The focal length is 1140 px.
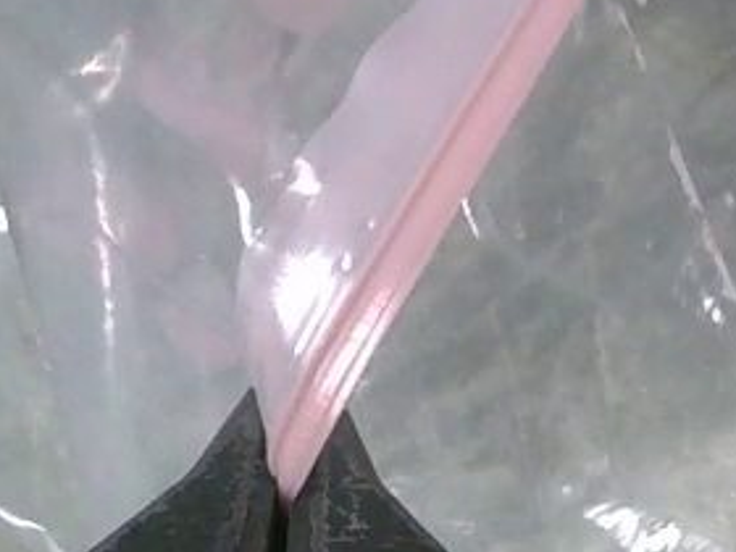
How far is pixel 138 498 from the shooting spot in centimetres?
40.0

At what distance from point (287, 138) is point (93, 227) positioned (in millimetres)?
77

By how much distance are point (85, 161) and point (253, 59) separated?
70 millimetres

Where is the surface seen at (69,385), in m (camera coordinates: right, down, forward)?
(-0.107, 0.039, 0.403)

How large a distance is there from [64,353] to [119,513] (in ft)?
0.199

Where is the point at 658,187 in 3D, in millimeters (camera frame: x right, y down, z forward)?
(80, -24, 314)

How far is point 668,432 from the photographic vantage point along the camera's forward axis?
32.4 centimetres

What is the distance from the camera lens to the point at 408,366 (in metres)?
0.352

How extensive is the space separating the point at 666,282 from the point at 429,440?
89 millimetres

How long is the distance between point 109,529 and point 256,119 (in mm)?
159

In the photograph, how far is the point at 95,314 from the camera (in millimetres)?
392

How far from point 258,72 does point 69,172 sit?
0.077m

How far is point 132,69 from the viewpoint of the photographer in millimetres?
374

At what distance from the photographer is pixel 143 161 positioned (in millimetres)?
377

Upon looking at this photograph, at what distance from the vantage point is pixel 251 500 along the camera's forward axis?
101mm

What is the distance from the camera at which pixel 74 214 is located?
387mm

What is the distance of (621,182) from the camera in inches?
12.48

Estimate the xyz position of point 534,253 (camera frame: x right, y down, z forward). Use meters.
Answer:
(0.048, -0.006, 0.331)
